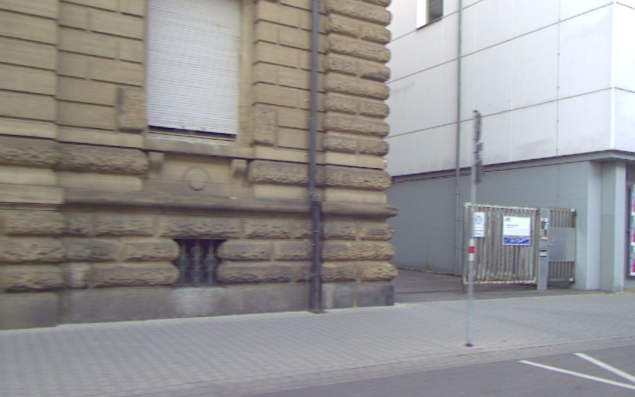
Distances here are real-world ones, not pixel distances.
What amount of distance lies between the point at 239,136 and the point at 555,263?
1039cm

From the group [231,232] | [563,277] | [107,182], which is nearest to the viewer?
[107,182]

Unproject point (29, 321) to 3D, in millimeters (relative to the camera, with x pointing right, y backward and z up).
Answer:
(-4168, -8613, -1715)

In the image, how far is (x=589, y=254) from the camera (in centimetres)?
1622

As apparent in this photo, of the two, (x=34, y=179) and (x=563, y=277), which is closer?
(x=34, y=179)

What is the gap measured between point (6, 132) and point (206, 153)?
3.18m

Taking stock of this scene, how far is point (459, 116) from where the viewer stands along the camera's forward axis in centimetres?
2039

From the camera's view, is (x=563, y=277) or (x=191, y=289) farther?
(x=563, y=277)

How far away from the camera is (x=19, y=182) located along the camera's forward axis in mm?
8590

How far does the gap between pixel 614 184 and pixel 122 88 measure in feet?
43.1

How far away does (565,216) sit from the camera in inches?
648

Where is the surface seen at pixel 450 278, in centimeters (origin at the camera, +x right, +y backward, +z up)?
(385, -1676, -223)

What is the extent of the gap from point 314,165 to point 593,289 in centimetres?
860

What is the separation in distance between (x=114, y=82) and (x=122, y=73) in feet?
0.67

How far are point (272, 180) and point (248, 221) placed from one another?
2.98 ft

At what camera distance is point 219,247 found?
1037cm

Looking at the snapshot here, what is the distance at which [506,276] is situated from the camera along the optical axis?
15.0 meters

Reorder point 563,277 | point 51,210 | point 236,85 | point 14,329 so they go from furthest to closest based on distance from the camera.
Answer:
point 563,277 → point 236,85 → point 51,210 → point 14,329

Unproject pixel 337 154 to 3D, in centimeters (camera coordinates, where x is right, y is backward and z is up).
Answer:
(39, -1144, 80)

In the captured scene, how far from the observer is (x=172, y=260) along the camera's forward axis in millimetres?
10228

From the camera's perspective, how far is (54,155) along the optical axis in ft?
29.1

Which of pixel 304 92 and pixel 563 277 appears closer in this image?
pixel 304 92

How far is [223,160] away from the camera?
10.8 metres
